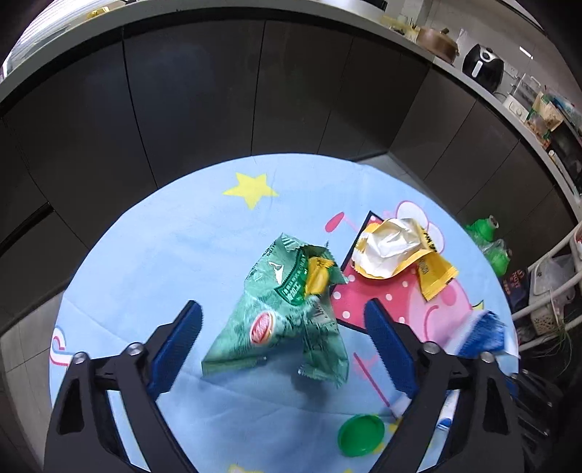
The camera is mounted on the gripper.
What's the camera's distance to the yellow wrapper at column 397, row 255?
17.9 centimeters.
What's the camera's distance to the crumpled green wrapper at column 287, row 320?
10.3 centimeters.
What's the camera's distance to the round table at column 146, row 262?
16.1 centimeters.
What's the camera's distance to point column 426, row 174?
114.1 centimeters.
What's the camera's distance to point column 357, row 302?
17.3 centimeters.
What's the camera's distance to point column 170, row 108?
42.2 centimeters.
